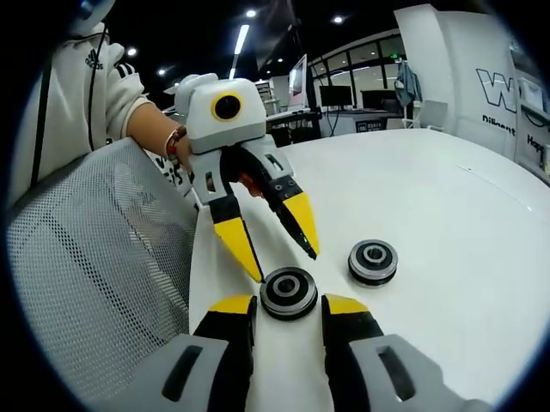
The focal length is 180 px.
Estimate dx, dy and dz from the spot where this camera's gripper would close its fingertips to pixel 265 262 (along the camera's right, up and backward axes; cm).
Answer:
(-2.0, 1.1, -4.9)

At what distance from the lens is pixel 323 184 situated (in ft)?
0.982

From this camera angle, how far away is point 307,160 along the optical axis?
1.387ft

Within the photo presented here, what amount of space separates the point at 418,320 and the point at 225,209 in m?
0.169

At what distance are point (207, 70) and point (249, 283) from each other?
4970 millimetres

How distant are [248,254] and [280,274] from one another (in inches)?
1.32

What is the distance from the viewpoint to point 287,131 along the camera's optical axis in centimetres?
340.2

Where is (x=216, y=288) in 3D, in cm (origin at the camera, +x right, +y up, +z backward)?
(-6.2, -7.4, -15.3)

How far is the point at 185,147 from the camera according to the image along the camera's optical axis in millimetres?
190

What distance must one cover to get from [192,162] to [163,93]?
206.58 inches

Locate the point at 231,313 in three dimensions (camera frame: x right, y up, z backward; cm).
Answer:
(-2.7, -5.5, -8.3)

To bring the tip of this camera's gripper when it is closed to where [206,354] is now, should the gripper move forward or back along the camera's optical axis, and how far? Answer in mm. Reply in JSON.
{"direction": "back", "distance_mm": 77}

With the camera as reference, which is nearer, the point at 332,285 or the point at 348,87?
the point at 332,285

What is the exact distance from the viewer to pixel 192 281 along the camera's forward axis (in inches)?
6.49

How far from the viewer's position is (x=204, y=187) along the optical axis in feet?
0.460

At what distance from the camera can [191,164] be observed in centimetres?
15.2

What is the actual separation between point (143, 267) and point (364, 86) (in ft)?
13.921

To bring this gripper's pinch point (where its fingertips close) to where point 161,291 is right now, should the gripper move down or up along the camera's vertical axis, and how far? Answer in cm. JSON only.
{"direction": "down", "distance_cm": 2.2}

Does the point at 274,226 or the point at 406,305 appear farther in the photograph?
the point at 274,226

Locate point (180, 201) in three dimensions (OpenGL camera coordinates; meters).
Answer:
(-0.178, 0.017, -0.281)

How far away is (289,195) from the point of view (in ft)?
0.452

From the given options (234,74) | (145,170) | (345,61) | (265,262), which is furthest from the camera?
(234,74)

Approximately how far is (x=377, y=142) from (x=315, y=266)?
0.519 m

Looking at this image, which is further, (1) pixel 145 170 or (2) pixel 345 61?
(2) pixel 345 61

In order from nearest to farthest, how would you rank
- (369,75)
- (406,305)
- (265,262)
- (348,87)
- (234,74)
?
1. (406,305)
2. (265,262)
3. (348,87)
4. (369,75)
5. (234,74)

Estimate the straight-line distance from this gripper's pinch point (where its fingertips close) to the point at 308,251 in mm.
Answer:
36

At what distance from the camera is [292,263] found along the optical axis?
16.7cm
